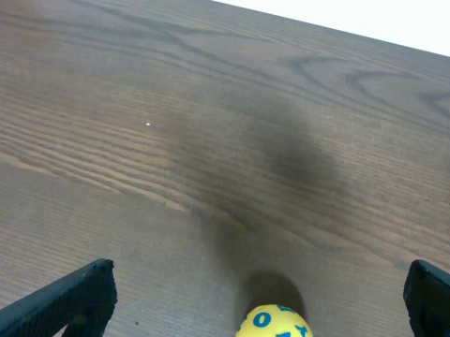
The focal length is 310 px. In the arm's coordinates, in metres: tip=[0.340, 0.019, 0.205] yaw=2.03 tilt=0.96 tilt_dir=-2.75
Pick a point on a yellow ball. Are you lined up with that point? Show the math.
Yellow ball: pixel (271, 321)
Spot straight below the gripper: (233, 315)
Gap right in the picture ≈ 0.028 m
Gap up in the picture ≈ -0.007 m
Picture right, in the arm's axes = (cos(yaw), sin(yaw)) = (cos(2.03), sin(2.03)) = (-0.443, 0.896)
Picture up, in the arm's axes = (-sin(yaw), cos(yaw)) = (-0.896, -0.443)
Move = gap right * picture right + gap up * picture up = 0.028 * (-0.443, 0.896) + (-0.007) * (-0.896, -0.443) = (-0.006, 0.028) m
New position = tip + move = (0.340, 0.019) + (-0.006, 0.028) = (0.334, 0.047) m
Length of the move = sqrt((-0.006)^2 + 0.028^2) = 0.029 m
Lined up (within 0.02 m)? 0.029 >= 0.02, so no
